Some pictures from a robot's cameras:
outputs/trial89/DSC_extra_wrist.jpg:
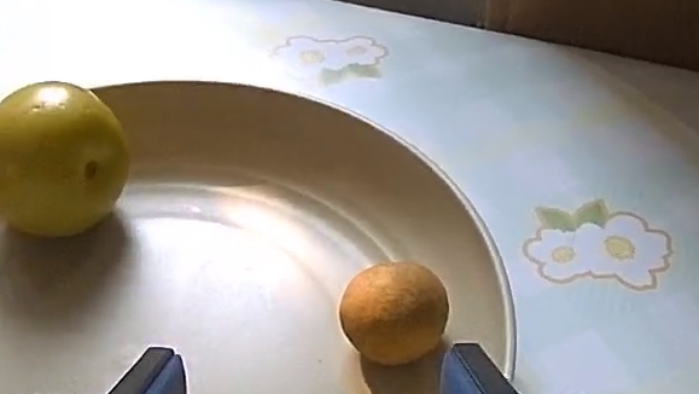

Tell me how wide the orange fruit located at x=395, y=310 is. Close to 28 millimetres.
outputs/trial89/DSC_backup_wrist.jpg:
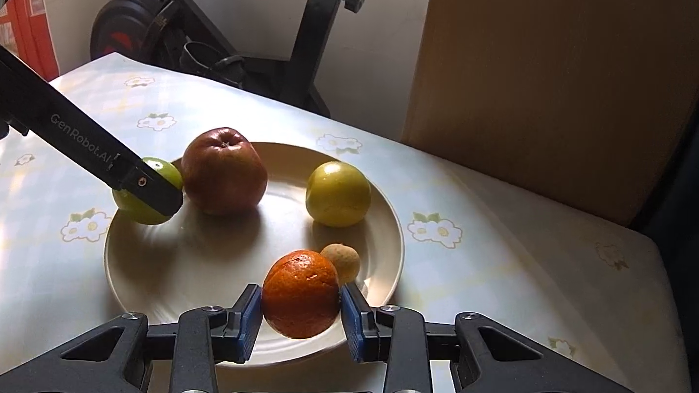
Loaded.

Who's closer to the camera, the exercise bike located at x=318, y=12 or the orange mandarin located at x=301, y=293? The orange mandarin is nearer the lens.
